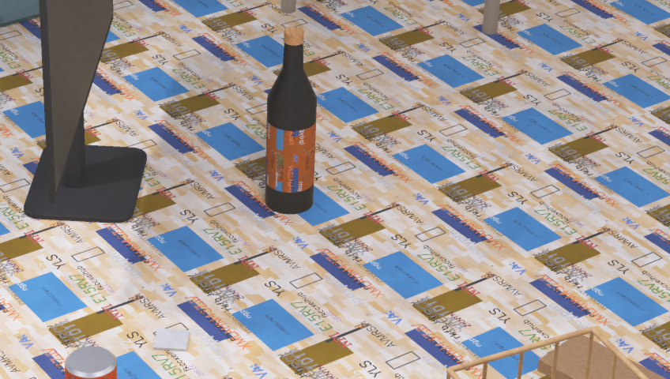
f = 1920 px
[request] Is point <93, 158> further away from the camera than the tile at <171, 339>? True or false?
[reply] true
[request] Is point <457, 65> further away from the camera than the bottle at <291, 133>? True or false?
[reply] true
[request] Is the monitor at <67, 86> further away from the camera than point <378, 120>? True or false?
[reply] false
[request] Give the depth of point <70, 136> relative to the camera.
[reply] 2.83 meters
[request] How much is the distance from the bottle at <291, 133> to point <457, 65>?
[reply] 0.61 meters
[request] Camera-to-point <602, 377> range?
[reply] 2.63 meters
